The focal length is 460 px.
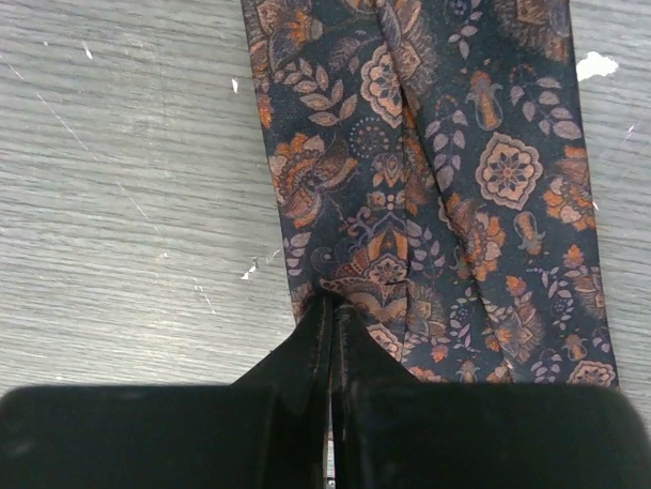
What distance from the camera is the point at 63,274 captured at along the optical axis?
0.494 ft

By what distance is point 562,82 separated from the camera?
0.342 feet

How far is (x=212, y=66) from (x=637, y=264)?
0.131m

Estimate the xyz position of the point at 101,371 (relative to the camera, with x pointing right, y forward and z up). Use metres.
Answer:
(-0.086, 0.178, -0.049)

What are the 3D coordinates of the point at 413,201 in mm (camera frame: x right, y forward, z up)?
(24, 123, 11)

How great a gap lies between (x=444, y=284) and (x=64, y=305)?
0.414ft

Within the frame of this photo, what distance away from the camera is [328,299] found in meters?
0.129

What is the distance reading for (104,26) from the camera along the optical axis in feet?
0.349

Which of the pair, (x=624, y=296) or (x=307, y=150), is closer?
(x=307, y=150)

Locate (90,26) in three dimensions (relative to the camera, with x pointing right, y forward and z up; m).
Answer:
(-0.053, 0.107, 0.049)

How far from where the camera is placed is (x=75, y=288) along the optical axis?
15.4 centimetres

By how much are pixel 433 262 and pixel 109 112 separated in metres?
0.094

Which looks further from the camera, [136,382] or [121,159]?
[136,382]

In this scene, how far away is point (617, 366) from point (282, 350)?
12.9 centimetres

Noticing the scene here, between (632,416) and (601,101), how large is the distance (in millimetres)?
98

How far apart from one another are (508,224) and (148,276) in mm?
110

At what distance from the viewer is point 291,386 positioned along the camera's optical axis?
0.258 ft

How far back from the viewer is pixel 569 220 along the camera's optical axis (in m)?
0.122

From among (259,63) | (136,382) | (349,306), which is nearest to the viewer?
(259,63)

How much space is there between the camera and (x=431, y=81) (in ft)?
0.353

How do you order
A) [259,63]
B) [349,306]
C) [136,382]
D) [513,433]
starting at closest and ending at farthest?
[513,433], [259,63], [349,306], [136,382]

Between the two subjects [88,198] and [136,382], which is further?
[136,382]

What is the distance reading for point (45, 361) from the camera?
0.579 ft
